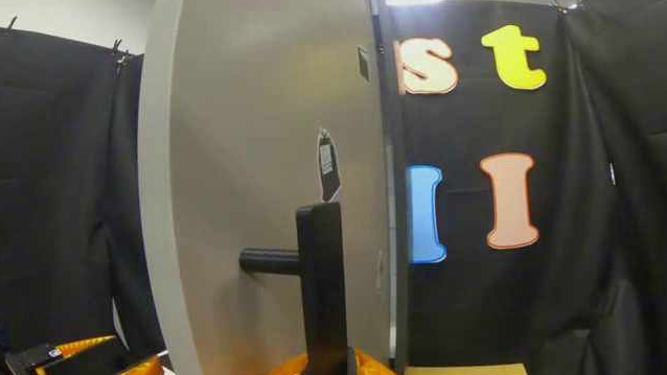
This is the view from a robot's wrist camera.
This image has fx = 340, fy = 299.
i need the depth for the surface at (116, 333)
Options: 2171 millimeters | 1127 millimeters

1127 millimeters

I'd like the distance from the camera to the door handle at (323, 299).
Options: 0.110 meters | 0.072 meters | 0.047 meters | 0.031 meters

0.110 meters

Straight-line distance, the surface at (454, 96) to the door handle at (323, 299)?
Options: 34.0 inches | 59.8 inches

34.0 inches

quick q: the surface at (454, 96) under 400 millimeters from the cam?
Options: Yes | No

No

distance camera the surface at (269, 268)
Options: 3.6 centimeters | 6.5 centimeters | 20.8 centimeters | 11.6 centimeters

11.6 centimeters

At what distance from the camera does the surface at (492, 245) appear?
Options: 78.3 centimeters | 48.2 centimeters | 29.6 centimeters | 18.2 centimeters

78.3 centimeters

